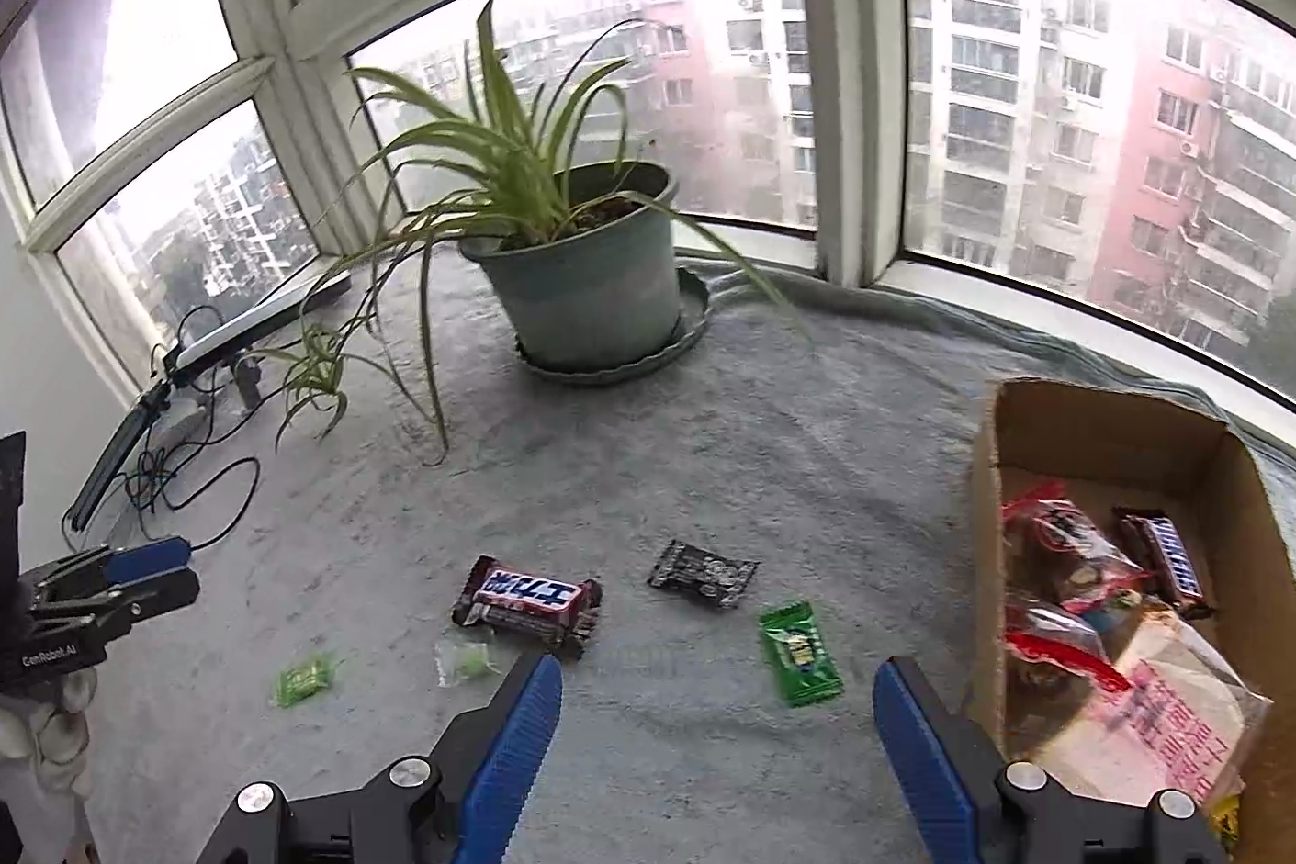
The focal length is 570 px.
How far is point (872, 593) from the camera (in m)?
0.264
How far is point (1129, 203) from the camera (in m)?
0.267
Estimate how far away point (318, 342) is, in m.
0.340
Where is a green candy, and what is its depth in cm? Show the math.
Pixel: (798, 658)
Edge pixels: (771, 665), (823, 645)
Apparent size = sqrt((823 - 771)^2 + (665 - 645)^2) = 56 px
Actual size ≈ 2.5 cm
Distance from the camera = focal length * actual size / apparent size = 570 * 2.5 / 56 = 25.4 cm
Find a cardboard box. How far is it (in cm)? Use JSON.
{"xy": [1120, 447], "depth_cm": 25.7}
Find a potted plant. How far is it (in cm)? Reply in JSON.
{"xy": [573, 244], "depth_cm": 28.8}
